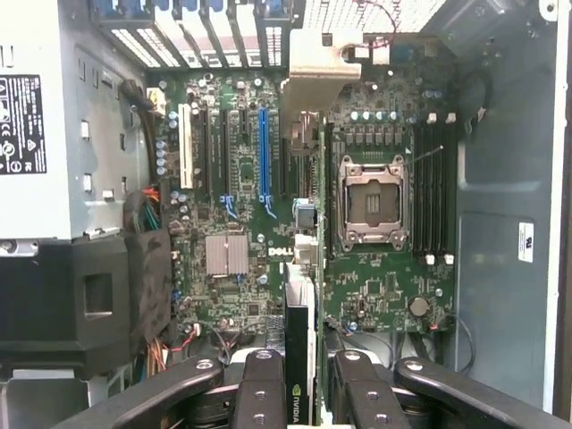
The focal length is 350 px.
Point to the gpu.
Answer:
[300,308]

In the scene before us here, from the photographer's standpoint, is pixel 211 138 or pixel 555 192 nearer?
pixel 555 192

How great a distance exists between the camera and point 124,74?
319 mm

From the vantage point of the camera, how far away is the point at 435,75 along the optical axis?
371 mm

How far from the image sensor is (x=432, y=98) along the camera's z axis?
37.2 cm

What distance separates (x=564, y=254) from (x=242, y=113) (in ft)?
0.98

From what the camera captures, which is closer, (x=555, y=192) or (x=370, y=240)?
(x=555, y=192)

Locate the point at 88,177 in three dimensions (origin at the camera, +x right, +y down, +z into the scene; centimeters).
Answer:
(-14.5, -3.0, 25.7)

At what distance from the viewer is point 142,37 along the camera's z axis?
0.29 metres

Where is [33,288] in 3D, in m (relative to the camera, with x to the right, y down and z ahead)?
(-0.169, 0.047, 0.234)

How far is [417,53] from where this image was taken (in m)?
0.36

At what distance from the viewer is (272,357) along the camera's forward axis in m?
0.11

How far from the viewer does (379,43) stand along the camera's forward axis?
1.115 feet

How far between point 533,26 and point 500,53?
0.150 ft

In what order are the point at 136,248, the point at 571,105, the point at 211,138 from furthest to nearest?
the point at 211,138
the point at 136,248
the point at 571,105

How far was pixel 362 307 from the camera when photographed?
37.4cm

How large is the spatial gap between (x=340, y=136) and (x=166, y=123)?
0.18m

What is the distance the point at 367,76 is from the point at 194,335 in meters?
0.33
